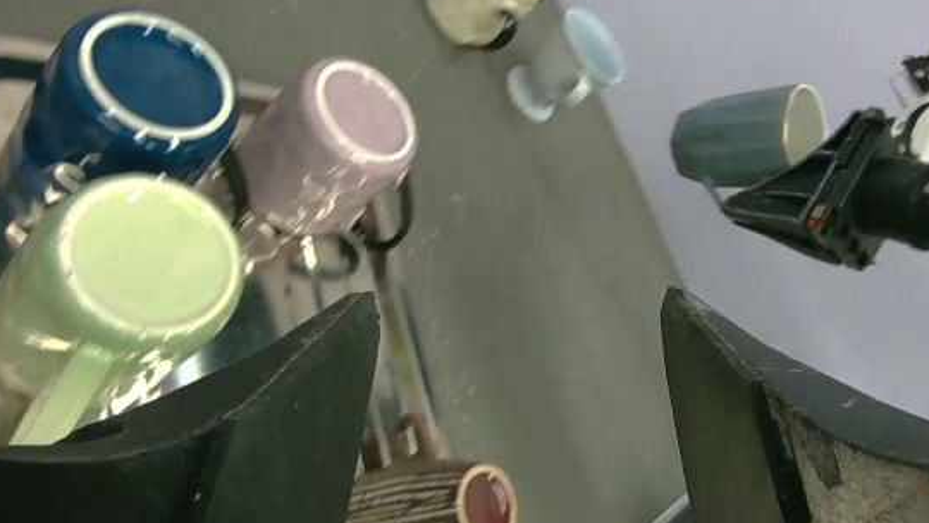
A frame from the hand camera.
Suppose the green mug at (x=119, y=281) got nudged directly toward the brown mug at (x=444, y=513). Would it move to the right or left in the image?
Right.

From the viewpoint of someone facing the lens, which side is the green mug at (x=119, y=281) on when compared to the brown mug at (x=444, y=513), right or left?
Right.

